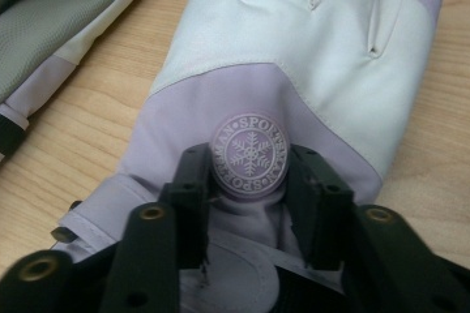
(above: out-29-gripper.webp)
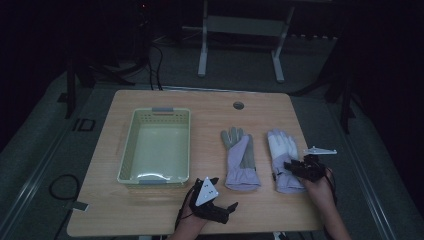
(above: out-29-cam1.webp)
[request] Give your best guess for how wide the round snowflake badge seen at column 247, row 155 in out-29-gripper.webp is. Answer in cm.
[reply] 2.4
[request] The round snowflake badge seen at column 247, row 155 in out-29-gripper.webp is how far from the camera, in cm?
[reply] 8.9
